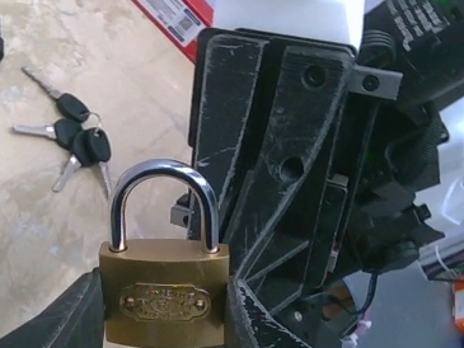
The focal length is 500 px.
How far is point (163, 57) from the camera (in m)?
0.552
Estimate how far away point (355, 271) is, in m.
0.486
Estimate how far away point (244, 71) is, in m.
0.180
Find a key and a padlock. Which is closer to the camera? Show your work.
Key: pixel (64, 130), depth ≈ 38.7 cm
Padlock: pixel (163, 285), depth ≈ 13.8 cm
Depths: 13.8 < 38.7
Answer: padlock
